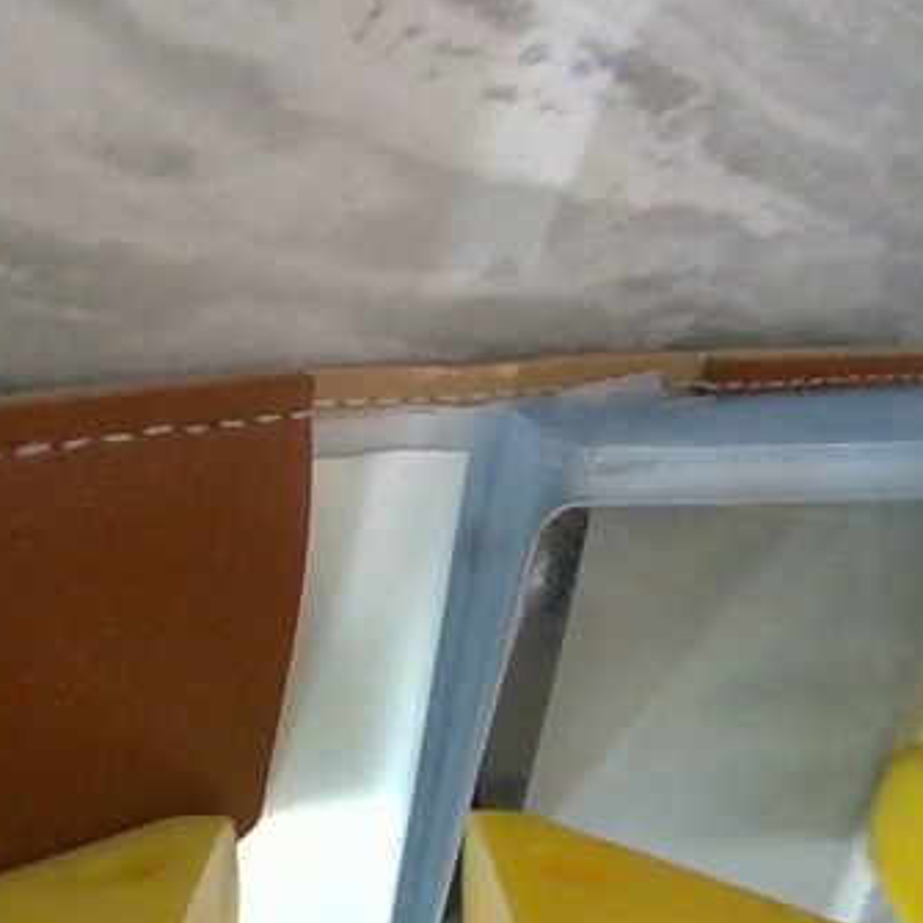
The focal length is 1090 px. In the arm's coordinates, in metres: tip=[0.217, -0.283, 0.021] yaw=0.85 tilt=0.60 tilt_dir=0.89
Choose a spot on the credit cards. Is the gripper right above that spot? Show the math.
Credit cards: pixel (362, 632)
Where the gripper would land: (324, 845)
Gap right in the picture ≈ 0.004 m
Gap up in the picture ≈ 0.021 m
Picture right, in the arm's axes = (cos(yaw), sin(yaw)) = (cos(0.85), sin(0.85)) = (0.660, 0.751)
Picture up, in the arm's axes = (-sin(yaw), cos(yaw)) = (-0.751, 0.660)
Move = gap right × picture right + gap up × picture up = 0.004 × (0.660, 0.751) + 0.021 × (-0.751, 0.660) = (-0.013, 0.017) m
Target = tip + move = (0.217, -0.283) + (-0.013, 0.017) = (0.204, -0.266) m
Distance to move = √((-0.013)² + 0.017²) = 0.021 m
Lined up (within 0.02 m)? 0.021 ≥ 0.02, so no
